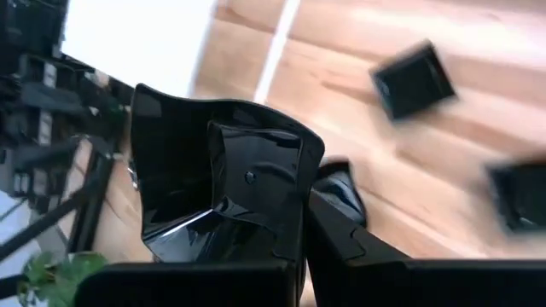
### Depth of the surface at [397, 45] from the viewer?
29.4 centimeters

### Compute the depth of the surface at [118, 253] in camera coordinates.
58.6 centimeters

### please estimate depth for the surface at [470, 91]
25.7 centimeters

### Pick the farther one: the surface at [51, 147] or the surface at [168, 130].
the surface at [51, 147]

